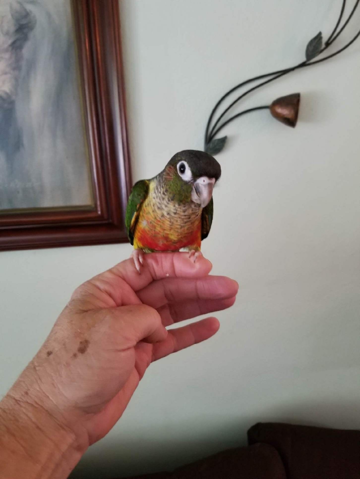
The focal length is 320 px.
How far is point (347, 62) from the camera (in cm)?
31.8
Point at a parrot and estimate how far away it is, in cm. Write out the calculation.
Position in the image: (173, 206)
Edges: (135, 265), (209, 155)
Apparent size = √((209 − 135)² + (265 − 155)²) = 133 px
Real size ≈ 10.5 cm
Depth = focal length × real size ÷ apparent size = 320 × 10.5 ÷ 133 = 25.3 cm
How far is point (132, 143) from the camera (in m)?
0.325
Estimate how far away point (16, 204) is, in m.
0.326
